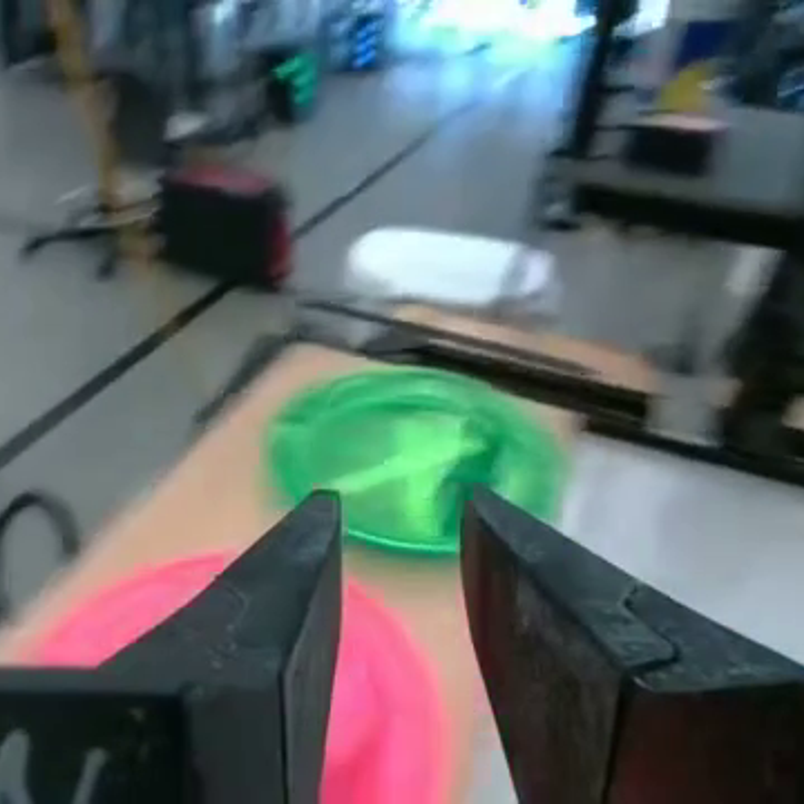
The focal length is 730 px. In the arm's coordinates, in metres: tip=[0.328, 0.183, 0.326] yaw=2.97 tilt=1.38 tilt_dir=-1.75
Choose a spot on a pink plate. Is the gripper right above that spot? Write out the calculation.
Pink plate: at (387, 762)
Where the gripper would land: below the image
Gap right in the image ≈ 0.013 m
Gap up in the image ≈ 0.076 m
Image right, in the arm's axes = (cos(yaw), sin(yaw)) = (cos(2.97), sin(2.97)) = (-0.985, 0.171)
Image up, in the arm's axes = (-sin(yaw), cos(yaw)) = (-0.171, -0.985)
Move = gap right × image right + gap up × image up = 0.013 × (-0.985, 0.171) + 0.076 × (-0.171, -0.985) = (-0.026, -0.073) m
Goal = tip + move = (0.328, 0.183) + (-0.026, -0.073) = (0.302, 0.110) m
Distance to move = √((-0.026)² + (-0.073)²) = 0.077 m
Lined up (within 0.02 m)? 0.077 ≥ 0.02, so no
